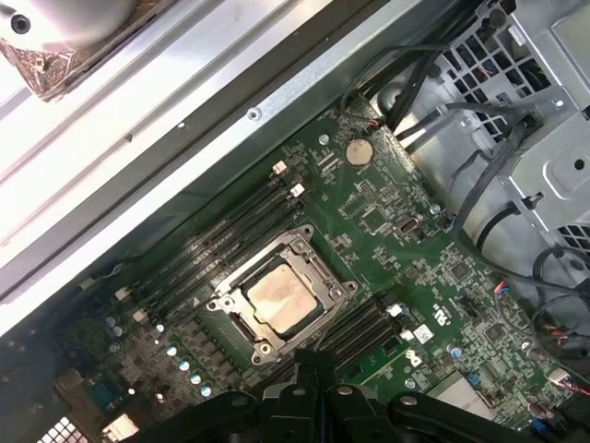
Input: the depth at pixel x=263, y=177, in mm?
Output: About 276 mm.
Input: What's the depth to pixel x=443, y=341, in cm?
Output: About 29.3 cm.
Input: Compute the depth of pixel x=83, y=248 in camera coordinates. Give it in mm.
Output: About 131 mm.
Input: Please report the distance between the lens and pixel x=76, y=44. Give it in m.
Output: About 0.281 m.
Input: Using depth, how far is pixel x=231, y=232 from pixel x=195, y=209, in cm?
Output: About 3.2 cm.
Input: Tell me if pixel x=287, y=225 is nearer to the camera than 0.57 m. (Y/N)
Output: Y.
